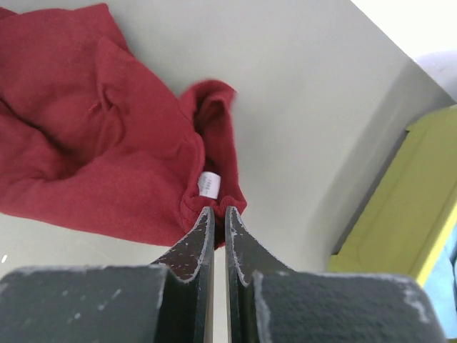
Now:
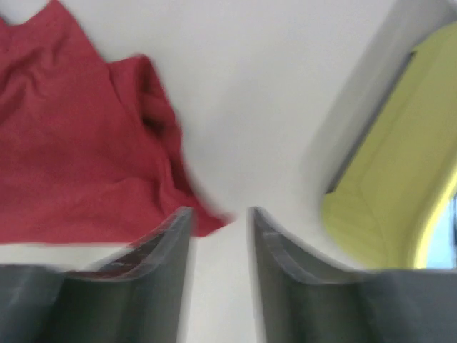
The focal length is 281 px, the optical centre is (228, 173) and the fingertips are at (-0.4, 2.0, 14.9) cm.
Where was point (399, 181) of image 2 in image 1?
[390, 252]
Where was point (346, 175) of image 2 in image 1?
[348, 240]
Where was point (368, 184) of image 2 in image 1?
[366, 251]
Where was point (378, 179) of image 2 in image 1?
[373, 248]
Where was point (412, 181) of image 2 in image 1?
[400, 254]
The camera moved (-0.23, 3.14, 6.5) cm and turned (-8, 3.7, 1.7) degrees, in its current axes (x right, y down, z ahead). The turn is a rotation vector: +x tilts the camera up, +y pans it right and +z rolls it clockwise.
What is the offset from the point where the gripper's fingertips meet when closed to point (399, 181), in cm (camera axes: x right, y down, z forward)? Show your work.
In image 1: (390, 252)
Lens distortion: small
Corrected for the turn = (390, 252) rotated by (8, -3.7, -1.7) degrees = (364, 205)
Parallax in x = 364 - 399 = -35 px
Pixels from centre = 364 - 228 = 136 px
Depth = (focal length * move right - pixels from centre * move ahead) / parallax = (281 * (-0.23) - 136 * 6.5) / (-35) = (-64.63 - 884) / (-35) = -948.63 / (-35) = 27.1 cm
Right of the camera ~ 16.7 cm
Down from the camera ~ 0.7 cm
From the fingertips = (right, down, depth) - fingertips = (16.7, 0.7, 27.1) - (-0.4, 2.0, 14.9) = (17.1, -1.3, 12.2) cm
Would the fingertips close on that exact spot? no
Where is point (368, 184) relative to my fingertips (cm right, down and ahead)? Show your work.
In image 1: (366, 251)
Lens distortion: small
Corrected for the turn = (366, 251) rotated by (8, -3.7, -1.7) degrees = (342, 205)
Parallax in x = 342 - 368 = -26 px
Pixels from centre = 342 - 228 = 114 px
Depth = (focal length * move right - pixels from centre * move ahead) / parallax = (281 * (-0.23) - 114 * 6.5) / (-26) = (-64.63 - 741) / (-26) = -805.63 / (-26) = 31.0 cm
Right of the camera ~ 15.6 cm
Down from the camera ~ 1.2 cm
From the fingertips = (right, down, depth) - fingertips = (15.6, 1.2, 31.0) - (-0.4, 2.0, 14.9) = (16.0, -0.8, 16.1) cm
Would the fingertips close on that exact spot? no
